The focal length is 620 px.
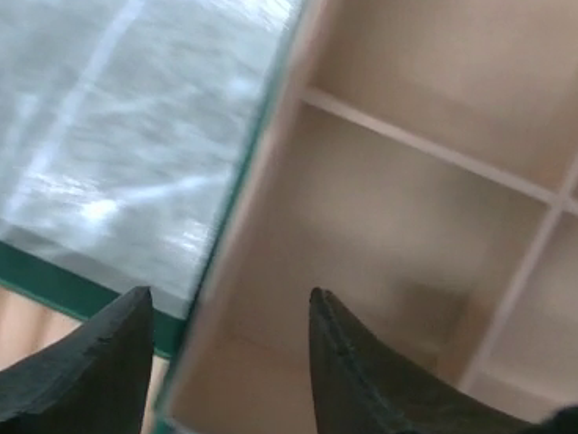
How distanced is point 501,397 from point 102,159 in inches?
6.00

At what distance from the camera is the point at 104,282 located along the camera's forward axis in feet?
0.70

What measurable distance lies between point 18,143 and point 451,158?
0.468ft

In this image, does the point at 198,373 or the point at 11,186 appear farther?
the point at 11,186

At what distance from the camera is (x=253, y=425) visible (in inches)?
6.22

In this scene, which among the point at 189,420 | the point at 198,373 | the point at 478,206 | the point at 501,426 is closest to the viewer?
the point at 501,426

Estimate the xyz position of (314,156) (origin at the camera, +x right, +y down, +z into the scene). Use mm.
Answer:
(8, -19, 194)

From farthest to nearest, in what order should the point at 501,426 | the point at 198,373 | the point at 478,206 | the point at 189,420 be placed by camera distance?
the point at 478,206, the point at 198,373, the point at 189,420, the point at 501,426

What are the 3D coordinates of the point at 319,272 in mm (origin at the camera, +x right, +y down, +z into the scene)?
(10, 18, 201)

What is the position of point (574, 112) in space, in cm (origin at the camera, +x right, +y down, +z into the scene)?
(8.1, -3.0, 18.2)

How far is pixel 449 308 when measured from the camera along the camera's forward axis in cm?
19.9

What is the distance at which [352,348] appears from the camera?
105 mm

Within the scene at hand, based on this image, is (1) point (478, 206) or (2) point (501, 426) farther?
(1) point (478, 206)

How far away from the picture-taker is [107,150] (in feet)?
0.67

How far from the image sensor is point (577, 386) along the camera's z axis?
0.646 feet

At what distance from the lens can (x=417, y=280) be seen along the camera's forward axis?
0.20 m

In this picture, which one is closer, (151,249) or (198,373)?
(198,373)

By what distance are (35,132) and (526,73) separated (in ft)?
0.52

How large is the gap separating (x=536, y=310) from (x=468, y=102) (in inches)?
2.69

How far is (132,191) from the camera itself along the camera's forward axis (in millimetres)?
206

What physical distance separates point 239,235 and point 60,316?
88 millimetres

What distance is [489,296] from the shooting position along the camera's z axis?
0.595ft

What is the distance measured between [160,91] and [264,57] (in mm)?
35
